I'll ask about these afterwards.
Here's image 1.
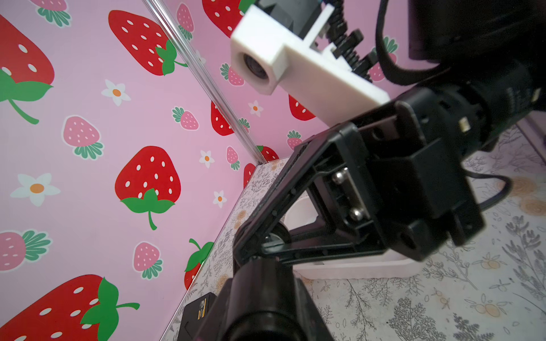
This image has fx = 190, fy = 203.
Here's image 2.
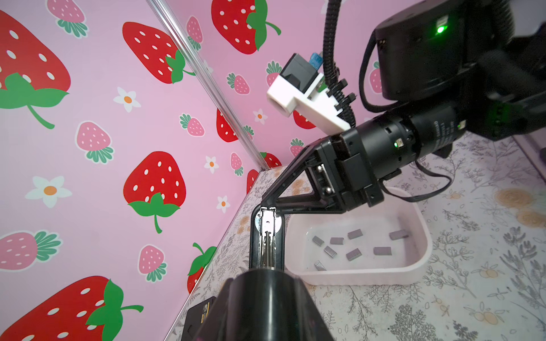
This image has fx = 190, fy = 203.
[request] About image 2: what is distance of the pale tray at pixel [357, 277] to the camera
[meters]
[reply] 0.306
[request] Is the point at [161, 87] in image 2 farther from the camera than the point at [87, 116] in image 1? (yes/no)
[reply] Yes.
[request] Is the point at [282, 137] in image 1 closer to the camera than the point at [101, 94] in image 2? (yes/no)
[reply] No.
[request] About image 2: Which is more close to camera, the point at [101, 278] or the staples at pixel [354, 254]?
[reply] staples at pixel [354, 254]
